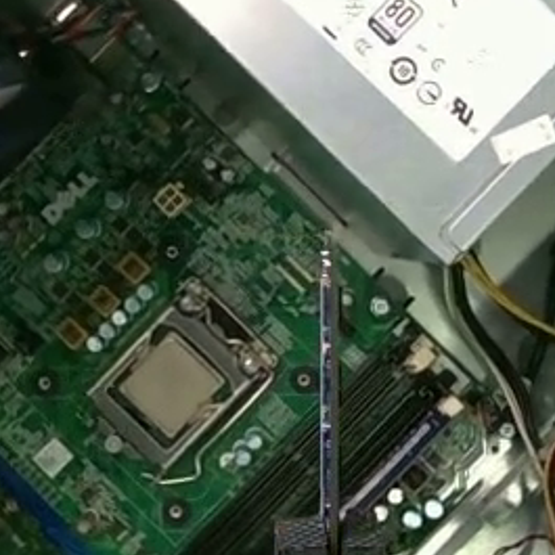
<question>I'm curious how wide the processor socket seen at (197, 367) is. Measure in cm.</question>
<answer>7 cm</answer>
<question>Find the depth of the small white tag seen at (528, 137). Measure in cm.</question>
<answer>20 cm</answer>
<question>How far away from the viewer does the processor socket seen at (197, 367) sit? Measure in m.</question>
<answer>0.33 m</answer>
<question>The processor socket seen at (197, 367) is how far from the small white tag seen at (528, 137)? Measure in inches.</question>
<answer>7 in</answer>
